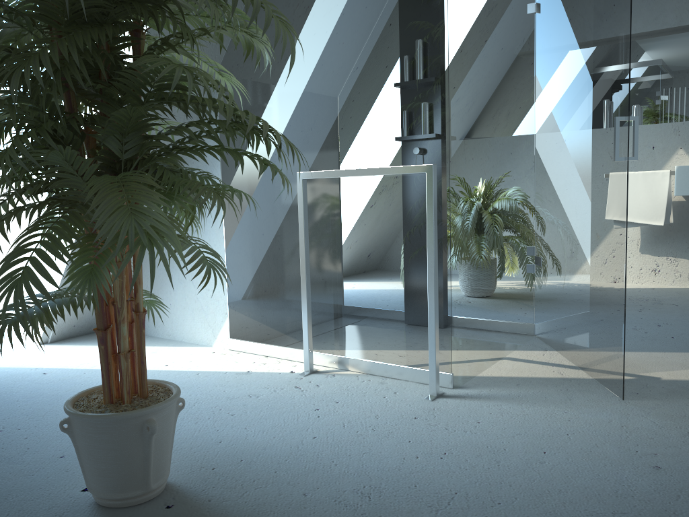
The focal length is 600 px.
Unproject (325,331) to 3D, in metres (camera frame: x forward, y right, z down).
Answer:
(2.65, -0.09, 0.32)

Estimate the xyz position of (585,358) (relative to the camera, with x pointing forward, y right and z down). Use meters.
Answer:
(2.46, 1.00, 0.41)

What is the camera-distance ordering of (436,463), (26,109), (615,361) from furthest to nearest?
(615,361) > (436,463) > (26,109)

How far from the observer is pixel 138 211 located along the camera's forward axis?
3.58ft

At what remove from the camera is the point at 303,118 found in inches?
103

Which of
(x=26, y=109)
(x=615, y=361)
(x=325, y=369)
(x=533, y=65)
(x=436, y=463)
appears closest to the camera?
(x=26, y=109)

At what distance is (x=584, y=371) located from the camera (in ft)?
8.14

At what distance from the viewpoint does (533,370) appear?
2.52 m

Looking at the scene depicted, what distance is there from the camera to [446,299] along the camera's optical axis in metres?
2.30

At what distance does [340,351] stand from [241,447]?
0.86 metres

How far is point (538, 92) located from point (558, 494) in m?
2.08

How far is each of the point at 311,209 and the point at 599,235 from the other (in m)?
1.18

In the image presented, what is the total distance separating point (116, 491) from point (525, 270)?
230 cm

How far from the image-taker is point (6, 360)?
294 cm

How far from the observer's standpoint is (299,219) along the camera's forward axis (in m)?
2.51

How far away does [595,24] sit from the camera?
2.28 meters

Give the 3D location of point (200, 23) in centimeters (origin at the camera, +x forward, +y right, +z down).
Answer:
(166, -40, -66)

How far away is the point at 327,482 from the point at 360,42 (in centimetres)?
168

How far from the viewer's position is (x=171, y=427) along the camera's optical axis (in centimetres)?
155

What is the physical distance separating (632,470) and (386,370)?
1.07m

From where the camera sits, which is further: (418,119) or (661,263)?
(661,263)

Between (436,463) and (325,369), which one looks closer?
(436,463)
